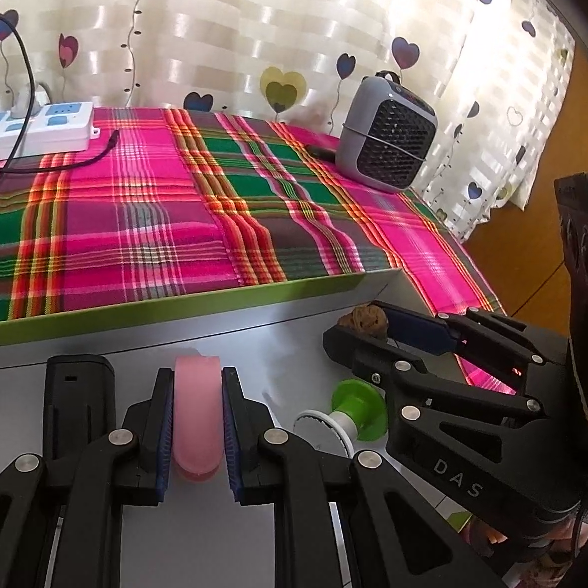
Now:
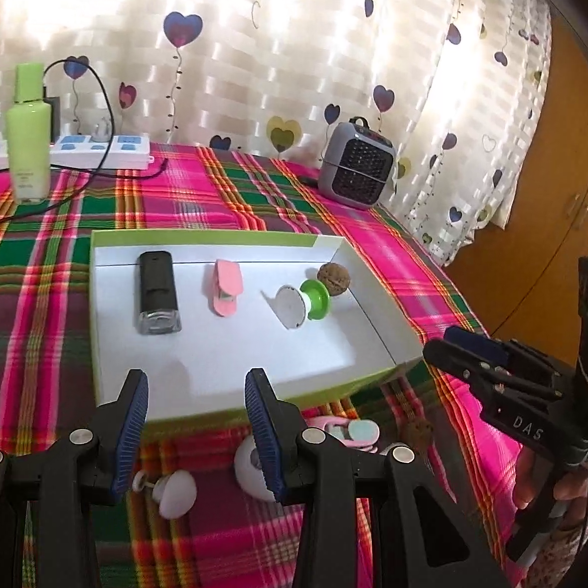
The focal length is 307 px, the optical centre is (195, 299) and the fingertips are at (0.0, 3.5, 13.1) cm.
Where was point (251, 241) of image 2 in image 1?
[241, 302]
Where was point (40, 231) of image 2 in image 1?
out of view
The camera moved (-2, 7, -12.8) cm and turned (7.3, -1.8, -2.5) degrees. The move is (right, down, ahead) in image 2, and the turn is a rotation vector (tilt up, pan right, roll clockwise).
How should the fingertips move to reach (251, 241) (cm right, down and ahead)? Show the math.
Same point in image 1: (241, 302)
Lens distortion: small
Without the rotation = (241, 302) rotated by (-7.3, 1.8, 2.5) degrees = (250, 344)
Shift in y = 344 − 241 = 103 px
Pixels from centre = 344 − 299 = 45 px
Depth = (focal length × move down − pixels from centre × move ahead) / shift = (307 × 7 − 45 × (-12.8)) / 103 = (2149 − (-576)) / 103 = 2725 / 103 = 26.5 cm
Right of the camera ≈ 5.0 cm
Down from the camera ≈ -5.1 cm
Offset = (right, down, depth) − fingertips = (5.0, -5.1, 26.5) − (0.0, 3.5, 13.1) = (5.0, -8.6, 13.4) cm
Would closing now pinch that exact spot? no
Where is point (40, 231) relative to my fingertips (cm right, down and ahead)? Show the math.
Same point in image 1: out of view, so can't triangulate
Depth by eye ≈ 26.1 cm
Right of the camera ≈ -14.8 cm
Down from the camera ≈ -6.5 cm
Offset = (right, down, depth) − fingertips = (-14.8, -6.5, 26.1) − (0.0, 3.5, 13.1) = (-14.8, -10.0, 13.0) cm
Would closing now pinch that exact spot? no
